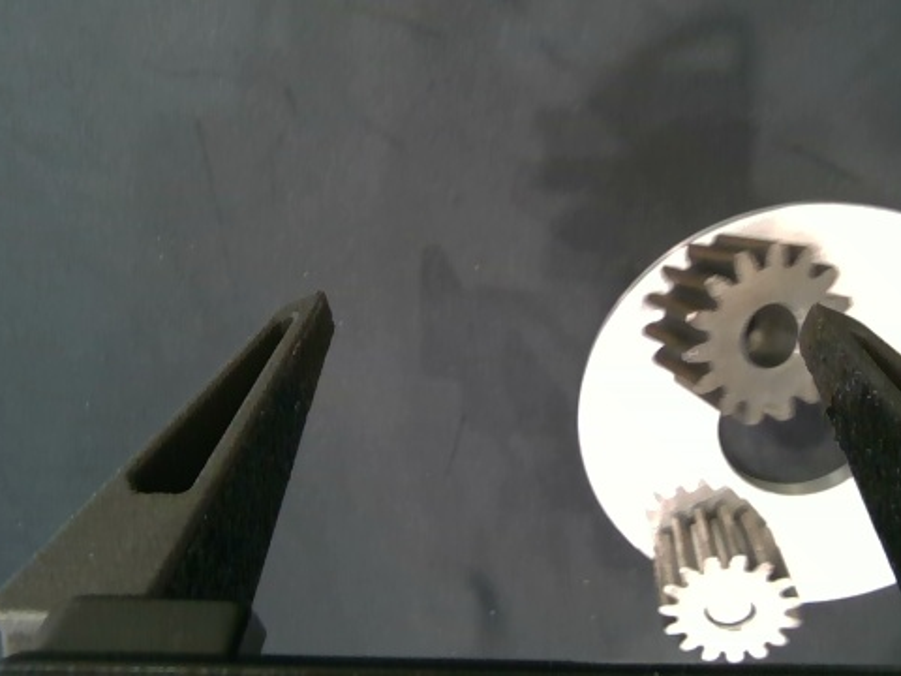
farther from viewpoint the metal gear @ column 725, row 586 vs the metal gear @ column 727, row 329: the metal gear @ column 725, row 586
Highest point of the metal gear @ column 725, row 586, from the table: 41 millimeters
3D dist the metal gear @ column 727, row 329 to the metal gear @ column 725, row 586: 81 millimeters
